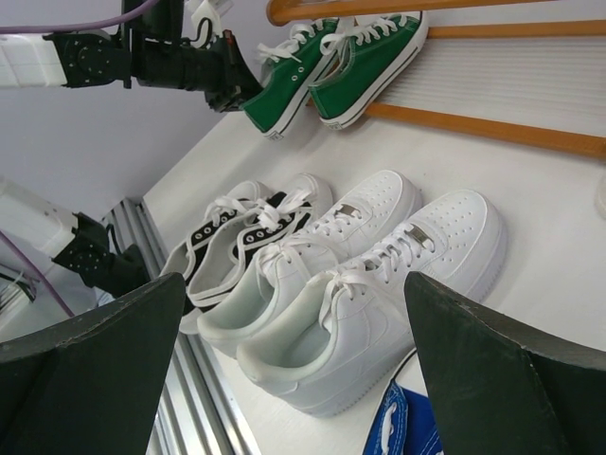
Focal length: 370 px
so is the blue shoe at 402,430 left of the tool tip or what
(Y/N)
N
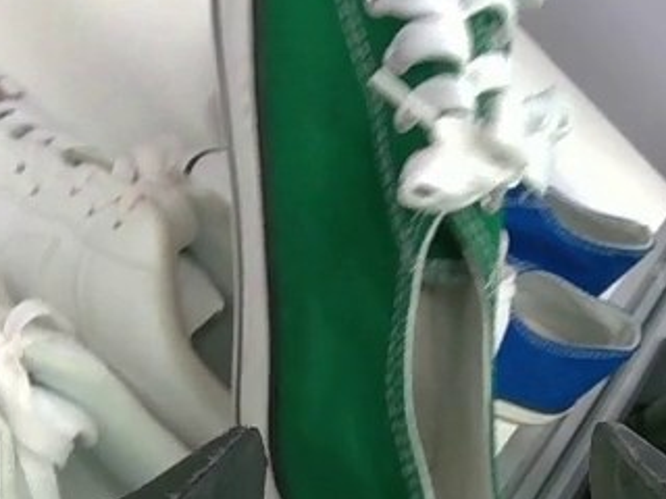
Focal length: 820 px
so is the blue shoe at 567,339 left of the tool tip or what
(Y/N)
N
